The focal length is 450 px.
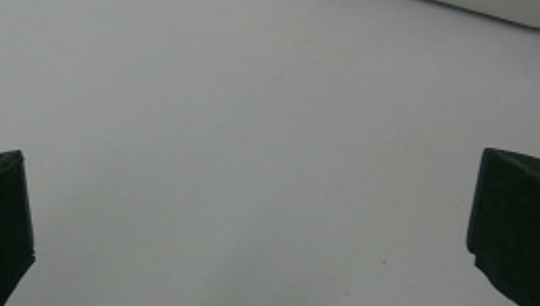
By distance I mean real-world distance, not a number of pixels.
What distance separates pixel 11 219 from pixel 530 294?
0.093 metres

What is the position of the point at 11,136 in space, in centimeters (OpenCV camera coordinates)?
(-15.2, -0.9, 24.8)

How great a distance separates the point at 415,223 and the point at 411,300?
0.041 metres

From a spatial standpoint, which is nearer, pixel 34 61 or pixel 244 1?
pixel 34 61

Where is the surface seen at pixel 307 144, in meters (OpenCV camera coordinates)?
(0.020, -0.005, 0.261)

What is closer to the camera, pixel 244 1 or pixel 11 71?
pixel 11 71

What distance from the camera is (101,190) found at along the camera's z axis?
228mm

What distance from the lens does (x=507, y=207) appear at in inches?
3.53

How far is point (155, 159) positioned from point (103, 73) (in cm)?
8.8

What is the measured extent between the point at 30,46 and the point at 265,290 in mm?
243

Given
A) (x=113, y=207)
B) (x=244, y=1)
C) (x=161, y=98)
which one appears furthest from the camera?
(x=244, y=1)

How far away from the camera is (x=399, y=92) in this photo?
296 mm

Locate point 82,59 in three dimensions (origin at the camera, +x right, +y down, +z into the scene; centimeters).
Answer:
(-13.1, -6.6, 30.0)

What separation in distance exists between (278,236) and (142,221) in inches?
2.60

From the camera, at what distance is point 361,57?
1.051 ft

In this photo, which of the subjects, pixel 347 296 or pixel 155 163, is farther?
pixel 155 163

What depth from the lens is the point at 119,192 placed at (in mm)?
228

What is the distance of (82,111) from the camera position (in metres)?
0.266

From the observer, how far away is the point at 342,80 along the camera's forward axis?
302 millimetres

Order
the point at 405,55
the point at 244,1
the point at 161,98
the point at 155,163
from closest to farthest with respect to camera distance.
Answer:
1. the point at 155,163
2. the point at 161,98
3. the point at 405,55
4. the point at 244,1

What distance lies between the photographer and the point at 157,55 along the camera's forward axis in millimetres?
309

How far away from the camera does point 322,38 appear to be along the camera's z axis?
332 millimetres

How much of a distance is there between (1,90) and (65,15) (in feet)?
0.306
